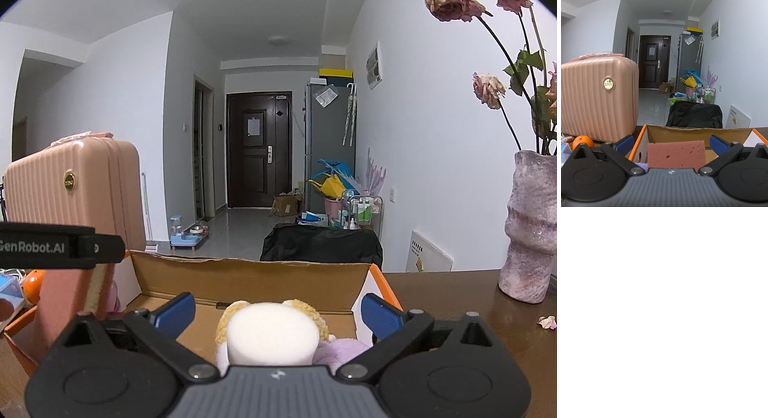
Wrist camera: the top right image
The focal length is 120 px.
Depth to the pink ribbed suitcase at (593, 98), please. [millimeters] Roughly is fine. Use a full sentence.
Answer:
Looking through the camera, the pink ribbed suitcase at (593, 98) is about 257 mm away.
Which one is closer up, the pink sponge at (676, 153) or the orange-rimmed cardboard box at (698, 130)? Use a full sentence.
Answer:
Of the pink sponge at (676, 153) and the orange-rimmed cardboard box at (698, 130), the shallower in depth is the pink sponge.
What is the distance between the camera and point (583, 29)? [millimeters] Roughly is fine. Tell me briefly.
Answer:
The distance between the lens and point (583, 29) is 1944 mm.
